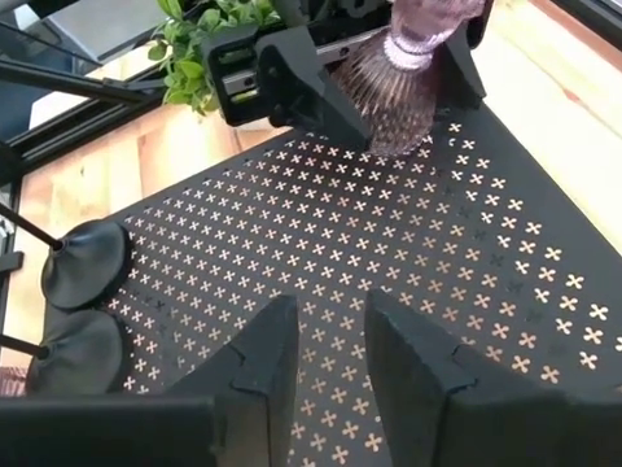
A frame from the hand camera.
How far apart are the spot at pixel <109, 252> and the spot at pixel <586, 387> in real space, point to point?
Answer:
26.9cm
Check if the spot at pixel <109, 252> is closer to camera than the spot at pixel <160, 48>. Write 1 for yes and 0 for no.
Answer:
1
Can you tell me whether the spot at pixel <350, 247> or the spot at pixel <495, 18> is closer to the camera?
Answer:
The spot at pixel <350, 247>
Depth reading at the spot at pixel <237, 204>?
Answer:
27.7cm
Using depth, how far is the spot at pixel <515, 335> from the spot at pixel <237, 204>?
Answer:
17.7cm
How far back from the lens is the spot at pixel <586, 387>?
Answer:
17.3cm
How far away does the spot at pixel <515, 335> sit from the point where this was shot?
Answer:
19.1cm
